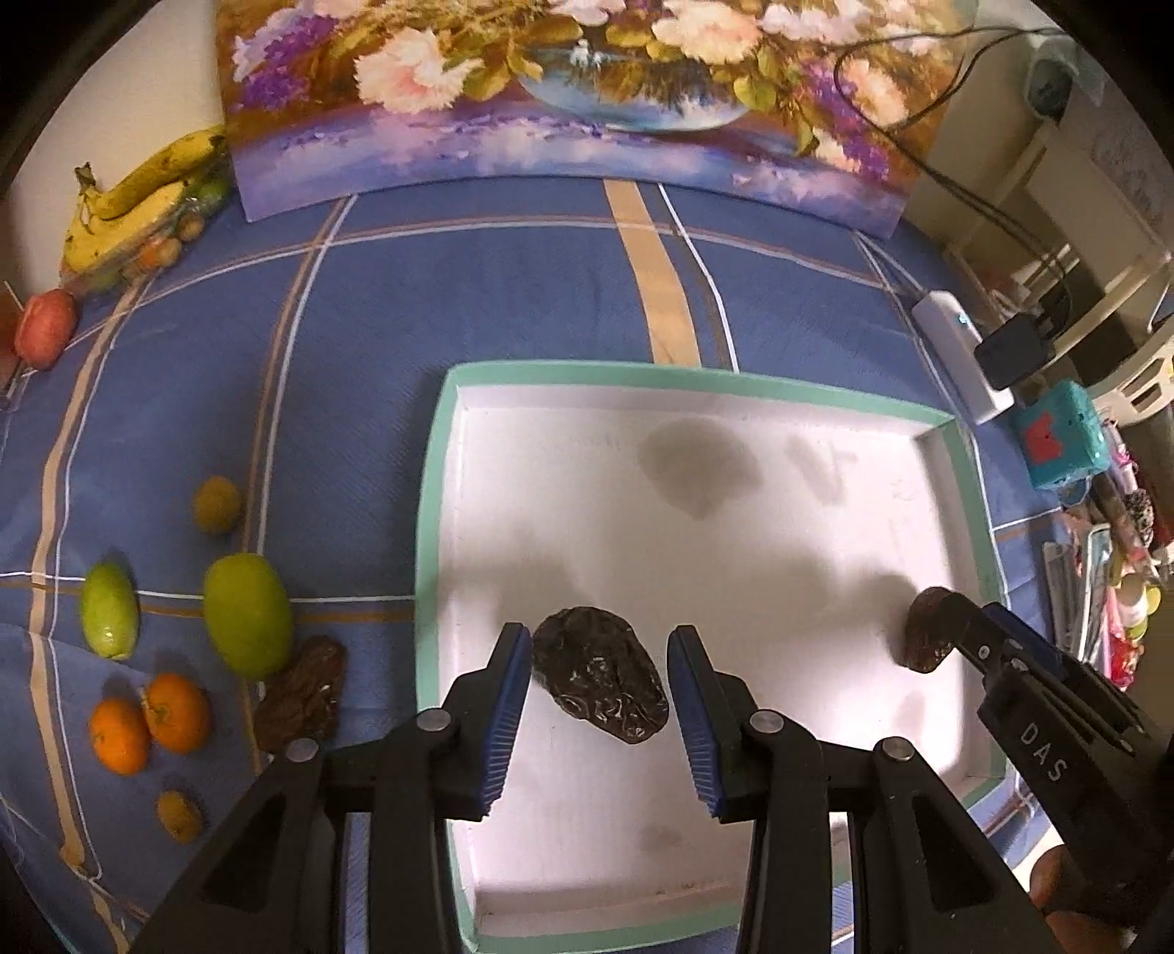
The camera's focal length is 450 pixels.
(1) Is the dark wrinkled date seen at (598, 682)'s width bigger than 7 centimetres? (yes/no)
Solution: no
